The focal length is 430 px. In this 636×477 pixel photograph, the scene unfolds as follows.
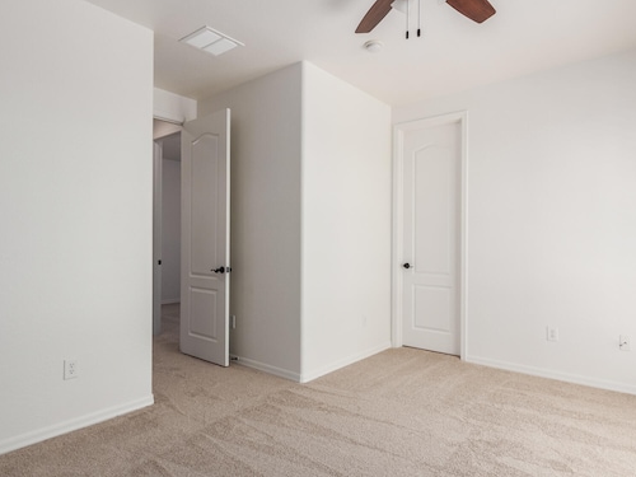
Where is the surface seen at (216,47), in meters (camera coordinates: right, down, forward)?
(-0.75, -1.41, 3.19)

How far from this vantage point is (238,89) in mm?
4029

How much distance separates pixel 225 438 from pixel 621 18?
3.62 meters

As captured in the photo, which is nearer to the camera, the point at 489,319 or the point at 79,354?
the point at 79,354

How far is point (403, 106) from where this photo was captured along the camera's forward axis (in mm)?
4589

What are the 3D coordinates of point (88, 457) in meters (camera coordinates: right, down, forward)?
(-1.20, 1.14, 2.24)

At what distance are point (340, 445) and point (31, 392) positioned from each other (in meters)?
1.74

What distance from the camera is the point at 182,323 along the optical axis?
4357 millimetres

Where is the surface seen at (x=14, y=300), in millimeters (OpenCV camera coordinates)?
(-1641, 337, 2320)

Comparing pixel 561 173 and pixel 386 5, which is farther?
pixel 561 173

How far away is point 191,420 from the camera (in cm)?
271

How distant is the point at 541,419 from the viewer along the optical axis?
2.79 metres

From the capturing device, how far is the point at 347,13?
2749mm

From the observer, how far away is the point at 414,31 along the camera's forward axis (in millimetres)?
3008

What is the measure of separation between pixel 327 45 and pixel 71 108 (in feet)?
5.89

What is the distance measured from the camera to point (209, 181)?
13.2 ft

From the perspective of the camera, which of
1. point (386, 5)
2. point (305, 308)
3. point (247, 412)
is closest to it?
point (386, 5)

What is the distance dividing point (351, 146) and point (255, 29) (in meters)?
1.45

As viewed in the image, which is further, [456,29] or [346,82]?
[346,82]

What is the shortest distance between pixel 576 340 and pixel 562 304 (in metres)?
0.30

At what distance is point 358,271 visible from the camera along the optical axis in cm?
415

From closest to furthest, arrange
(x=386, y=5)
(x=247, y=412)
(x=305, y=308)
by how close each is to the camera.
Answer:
(x=386, y=5) → (x=247, y=412) → (x=305, y=308)

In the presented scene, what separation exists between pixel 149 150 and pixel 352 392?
228cm
